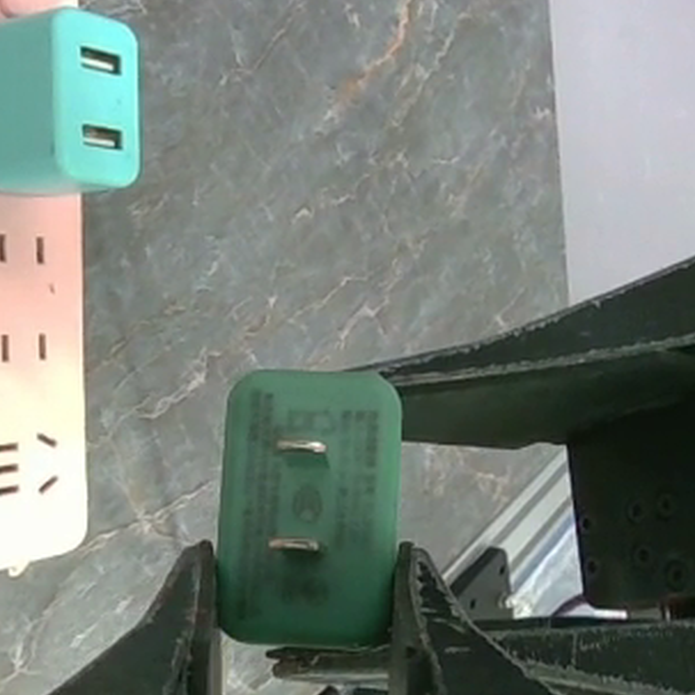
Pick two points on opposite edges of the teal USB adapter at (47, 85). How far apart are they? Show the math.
Physical size ≈ 4.1 cm
Opposite edges: (45, 13), (52, 194)
Size in pixels = √((52 - 45)² + (194 - 13)²) = 181 px
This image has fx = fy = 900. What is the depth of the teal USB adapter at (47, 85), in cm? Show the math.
Depth = focal length × physical size / size in pixels = 900 × 4.1 / 181 = 20.4 cm
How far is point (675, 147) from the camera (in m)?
0.600
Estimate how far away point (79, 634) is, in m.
0.324
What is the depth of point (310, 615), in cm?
12.9
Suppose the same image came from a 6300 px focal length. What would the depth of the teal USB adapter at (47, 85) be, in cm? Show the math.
Depth = focal length × physical size / size in pixels = 6300 × 4.1 / 181 = 142.7 cm
